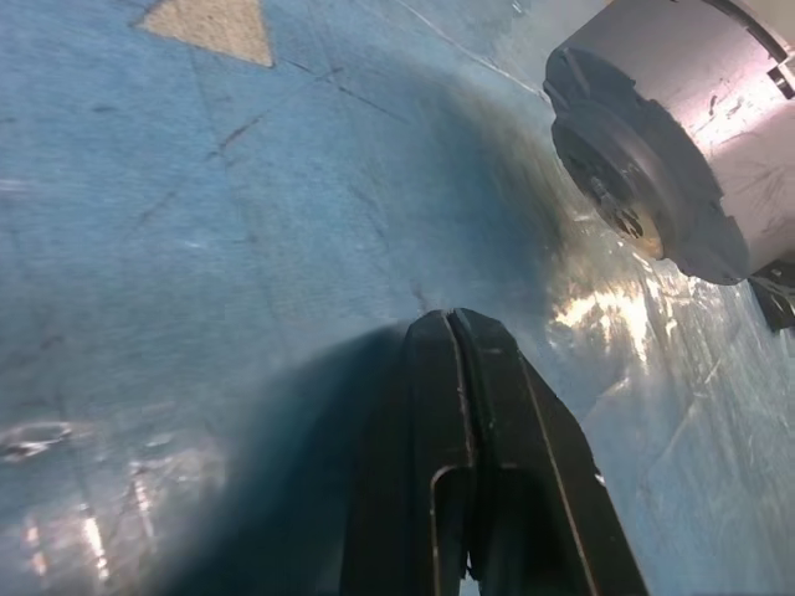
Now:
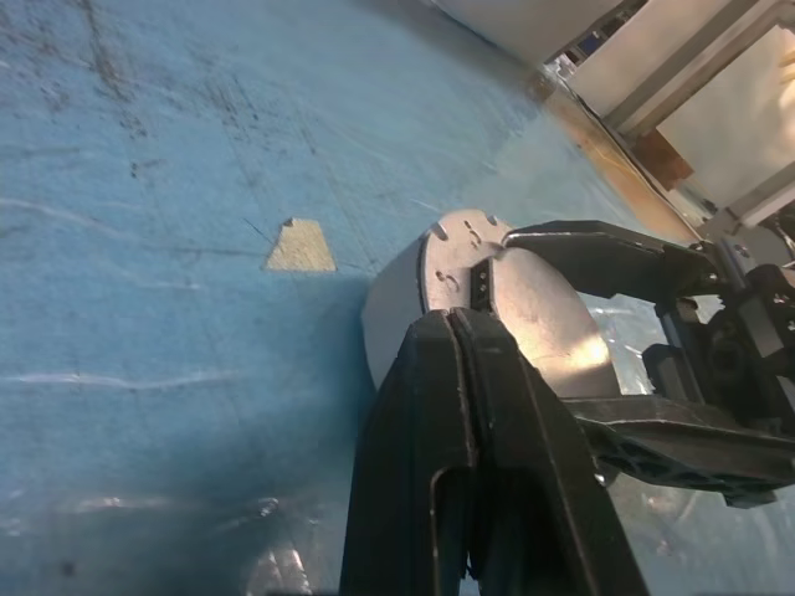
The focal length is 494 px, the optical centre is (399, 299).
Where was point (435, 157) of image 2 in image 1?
out of view
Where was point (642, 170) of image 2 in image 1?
hidden
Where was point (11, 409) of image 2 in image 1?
out of view
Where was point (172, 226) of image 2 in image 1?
out of view
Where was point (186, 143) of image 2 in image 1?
out of view
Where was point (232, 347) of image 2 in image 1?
[38, 141]
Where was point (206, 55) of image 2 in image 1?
out of view
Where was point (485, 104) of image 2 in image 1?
out of view
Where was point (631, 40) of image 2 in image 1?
out of view
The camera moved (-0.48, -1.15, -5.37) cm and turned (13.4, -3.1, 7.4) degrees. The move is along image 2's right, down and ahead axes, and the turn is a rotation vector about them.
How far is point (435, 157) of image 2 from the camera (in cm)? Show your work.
Match in image 1: out of view, so can't triangulate
Depth by eye: about 30.0 cm
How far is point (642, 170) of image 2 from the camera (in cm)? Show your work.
Match in image 1: hidden, so can't triangulate
Depth by eye: about 91.3 cm
